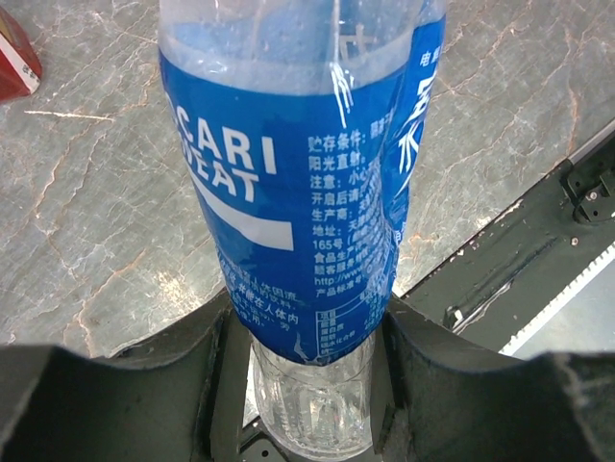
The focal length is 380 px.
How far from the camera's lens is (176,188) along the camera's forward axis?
1.097 ft

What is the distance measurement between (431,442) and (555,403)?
0.115 feet

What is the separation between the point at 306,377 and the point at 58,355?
7.7 centimetres

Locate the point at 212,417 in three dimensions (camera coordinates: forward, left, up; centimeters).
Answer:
(8.0, 2.1, -3.9)

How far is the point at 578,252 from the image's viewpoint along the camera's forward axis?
421 mm

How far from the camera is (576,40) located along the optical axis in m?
0.427

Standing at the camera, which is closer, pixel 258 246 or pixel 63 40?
pixel 258 246

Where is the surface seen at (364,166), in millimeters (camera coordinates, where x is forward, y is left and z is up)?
(61, -8, 10)

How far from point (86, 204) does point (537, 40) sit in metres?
0.492

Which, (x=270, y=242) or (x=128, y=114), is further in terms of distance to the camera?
(x=128, y=114)

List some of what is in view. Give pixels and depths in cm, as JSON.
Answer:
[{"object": "black rail", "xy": [538, 250], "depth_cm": 41.1}]

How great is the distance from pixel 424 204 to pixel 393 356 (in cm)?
31.0

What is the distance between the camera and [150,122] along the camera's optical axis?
33.0cm

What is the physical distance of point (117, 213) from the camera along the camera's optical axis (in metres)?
0.324

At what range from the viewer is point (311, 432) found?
0.123 m

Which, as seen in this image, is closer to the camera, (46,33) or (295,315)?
(295,315)

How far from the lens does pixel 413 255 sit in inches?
15.02

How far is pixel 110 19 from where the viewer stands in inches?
12.74
